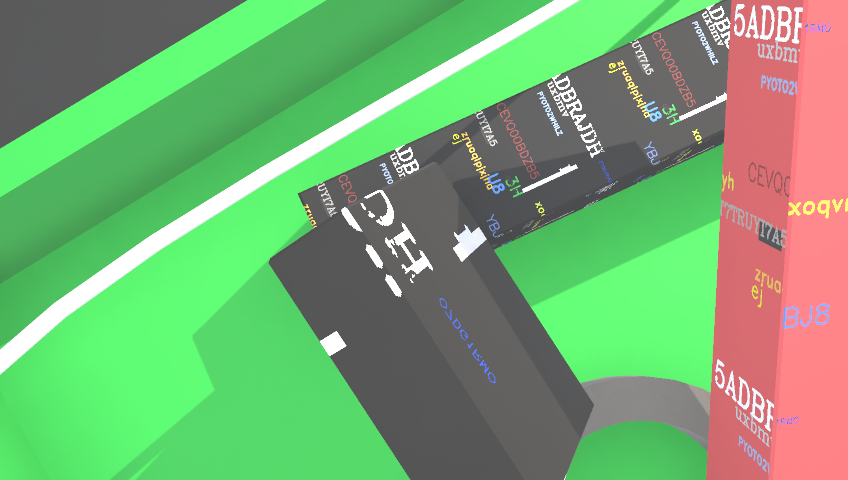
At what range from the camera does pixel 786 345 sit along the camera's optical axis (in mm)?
241

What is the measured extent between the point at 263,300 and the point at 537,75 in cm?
13.1

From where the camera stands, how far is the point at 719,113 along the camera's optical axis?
0.309 meters

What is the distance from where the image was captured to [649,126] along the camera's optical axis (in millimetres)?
308

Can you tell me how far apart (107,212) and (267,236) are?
5.8 cm

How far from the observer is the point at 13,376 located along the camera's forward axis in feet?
1.128

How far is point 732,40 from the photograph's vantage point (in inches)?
9.92

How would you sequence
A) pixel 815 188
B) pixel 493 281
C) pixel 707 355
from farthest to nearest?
pixel 707 355
pixel 493 281
pixel 815 188

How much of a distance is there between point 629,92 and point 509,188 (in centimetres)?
5.0

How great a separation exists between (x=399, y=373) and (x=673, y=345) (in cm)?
14.4

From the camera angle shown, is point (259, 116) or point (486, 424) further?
point (259, 116)

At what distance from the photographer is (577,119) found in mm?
309

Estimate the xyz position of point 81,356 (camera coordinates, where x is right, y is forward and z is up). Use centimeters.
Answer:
(-12.3, 34.5, -4.2)

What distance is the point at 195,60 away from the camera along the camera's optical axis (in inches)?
11.18

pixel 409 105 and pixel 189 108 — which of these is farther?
pixel 409 105

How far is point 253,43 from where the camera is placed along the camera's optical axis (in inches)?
11.20

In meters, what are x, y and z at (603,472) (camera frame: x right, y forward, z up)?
(0.063, 0.339, -0.082)

